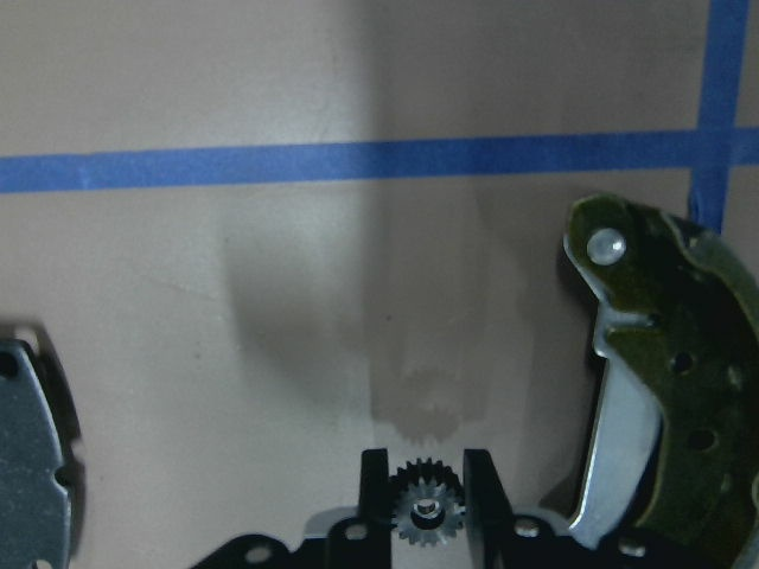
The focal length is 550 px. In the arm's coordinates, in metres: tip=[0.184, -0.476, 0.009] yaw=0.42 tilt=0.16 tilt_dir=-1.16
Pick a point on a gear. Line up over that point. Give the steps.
Gear: at (428, 515)
Going straight down, the gripper lands at: (425, 483)
Gap right in the image ~ 0.001 m
Gap up in the image ~ -0.005 m
Image right, in the arm's axes = (cos(yaw), sin(yaw)) = (cos(0.42), sin(0.42)) = (0.913, 0.408)
Image up, in the arm's axes = (-sin(yaw), cos(yaw)) = (-0.408, 0.913)
Move = gap right * image right + gap up * image up = 0.001 * (0.913, 0.408) + (-0.005) * (-0.408, 0.913) = (0.003, -0.004) m
Goal = tip + move = (0.184, -0.476) + (0.003, -0.004) = (0.187, -0.480) m
Distance to move = sqrt(0.003**2 + (-0.004)**2) = 0.005 m
Lined up before moving (within 0.02 m)? 0.005 < 0.02, so yes
